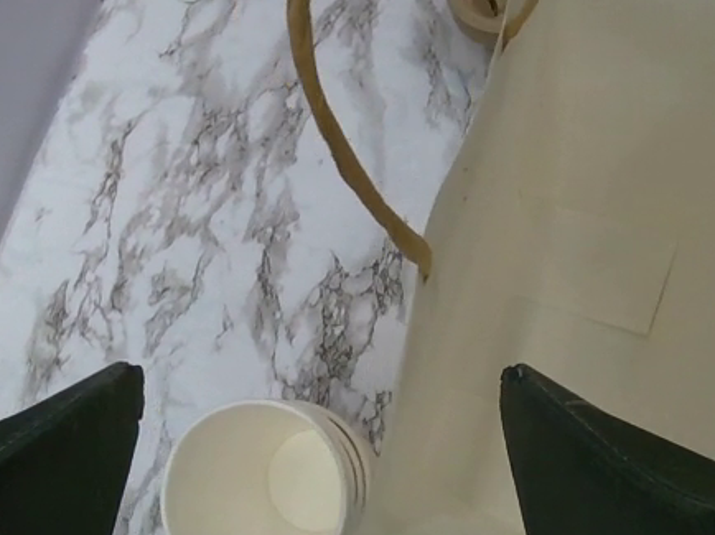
Along the gripper's axis, how far is the cup ahead of the jaws in mm? Reply in plain English.
=> The gripper's remaining advance to be level with the cup is 77 millimetres.
Left/right offset of the cup with respect to the end effector in mm? Reply in plain English.
=> The lateral move that lines the hand up with the cup is 43 millimetres to the left.
